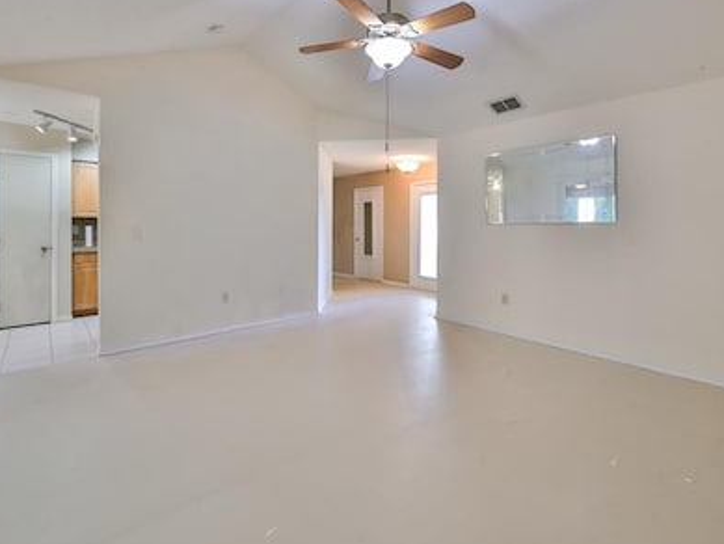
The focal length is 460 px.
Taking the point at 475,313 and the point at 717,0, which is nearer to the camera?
the point at 717,0

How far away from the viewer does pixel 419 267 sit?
27.2 ft

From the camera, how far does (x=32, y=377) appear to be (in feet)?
12.5

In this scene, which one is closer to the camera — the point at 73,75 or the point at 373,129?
the point at 73,75

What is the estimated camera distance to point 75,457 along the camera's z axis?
2.53 metres

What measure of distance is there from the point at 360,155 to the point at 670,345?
15.6 ft

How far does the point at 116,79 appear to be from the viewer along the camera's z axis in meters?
4.15

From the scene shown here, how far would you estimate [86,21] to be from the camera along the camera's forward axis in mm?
2995

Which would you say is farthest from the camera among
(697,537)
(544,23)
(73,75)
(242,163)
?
(242,163)

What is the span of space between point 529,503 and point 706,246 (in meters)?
2.60

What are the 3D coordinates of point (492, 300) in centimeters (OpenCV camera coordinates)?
(148, 30, 519)

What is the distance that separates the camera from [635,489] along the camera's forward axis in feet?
7.24

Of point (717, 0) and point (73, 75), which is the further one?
point (73, 75)

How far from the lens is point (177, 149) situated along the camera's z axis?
4632mm

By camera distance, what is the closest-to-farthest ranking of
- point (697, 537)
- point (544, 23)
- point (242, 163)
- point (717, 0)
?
point (697, 537) → point (717, 0) → point (544, 23) → point (242, 163)

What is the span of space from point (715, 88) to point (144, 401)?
4702 millimetres

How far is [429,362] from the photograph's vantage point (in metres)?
4.12

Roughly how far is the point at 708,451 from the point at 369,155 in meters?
5.45

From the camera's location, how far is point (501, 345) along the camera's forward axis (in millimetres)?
4692

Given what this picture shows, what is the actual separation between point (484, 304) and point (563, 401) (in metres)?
2.10

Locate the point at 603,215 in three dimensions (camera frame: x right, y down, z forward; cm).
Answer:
(218, -53, 403)

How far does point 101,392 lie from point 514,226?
4024 mm

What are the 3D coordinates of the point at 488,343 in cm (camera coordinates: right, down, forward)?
(130, 71, 476)
